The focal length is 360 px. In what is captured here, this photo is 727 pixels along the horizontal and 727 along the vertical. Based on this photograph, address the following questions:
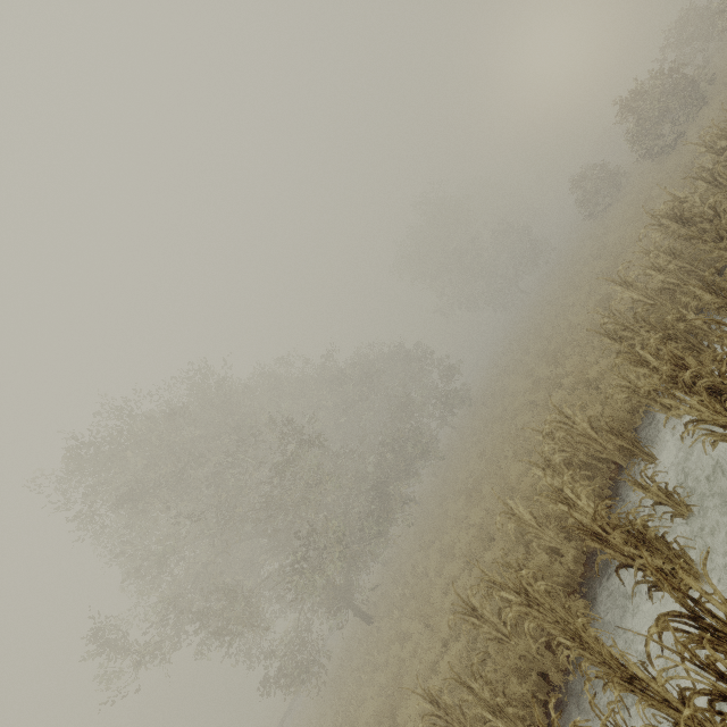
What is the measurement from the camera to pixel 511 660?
227 inches

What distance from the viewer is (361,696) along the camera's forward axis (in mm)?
13555

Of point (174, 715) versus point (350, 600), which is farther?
point (174, 715)

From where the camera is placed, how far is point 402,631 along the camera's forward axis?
13867 mm

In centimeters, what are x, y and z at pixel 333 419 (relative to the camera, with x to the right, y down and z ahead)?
(-220, 410, 2653)

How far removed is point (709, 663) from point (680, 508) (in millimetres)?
3242

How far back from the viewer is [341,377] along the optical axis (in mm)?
25266

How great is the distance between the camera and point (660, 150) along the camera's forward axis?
19.5m

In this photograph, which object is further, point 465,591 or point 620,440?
point 465,591

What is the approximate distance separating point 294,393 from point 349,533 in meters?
9.80

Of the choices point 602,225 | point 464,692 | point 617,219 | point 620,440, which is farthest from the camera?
point 602,225

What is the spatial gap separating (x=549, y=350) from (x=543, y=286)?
2118 cm

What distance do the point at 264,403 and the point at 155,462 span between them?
10.3 meters

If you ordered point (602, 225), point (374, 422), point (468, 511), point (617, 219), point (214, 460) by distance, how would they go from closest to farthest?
point (468, 511) < point (214, 460) < point (617, 219) < point (602, 225) < point (374, 422)

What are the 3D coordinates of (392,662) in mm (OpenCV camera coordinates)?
(970, 10023, 12172)

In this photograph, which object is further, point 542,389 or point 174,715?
point 174,715

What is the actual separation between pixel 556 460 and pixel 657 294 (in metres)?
5.13

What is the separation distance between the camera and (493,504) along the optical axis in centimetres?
1241

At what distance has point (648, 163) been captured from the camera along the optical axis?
844 inches

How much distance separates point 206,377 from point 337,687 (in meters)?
17.8
